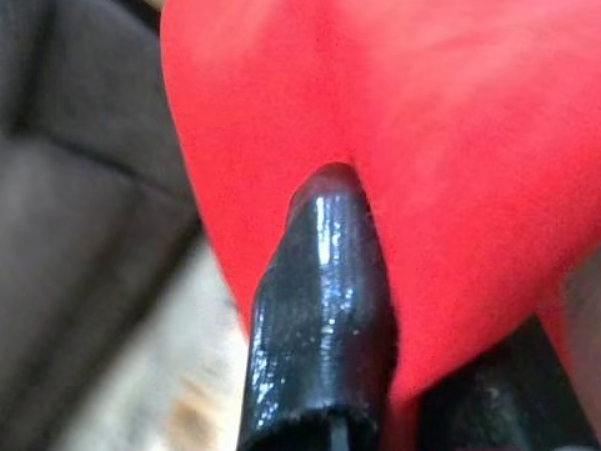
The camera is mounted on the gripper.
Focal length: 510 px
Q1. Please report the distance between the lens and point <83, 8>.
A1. 0.805 m.

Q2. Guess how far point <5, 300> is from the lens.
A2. 0.897 m.

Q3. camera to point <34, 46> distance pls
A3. 0.772 m.

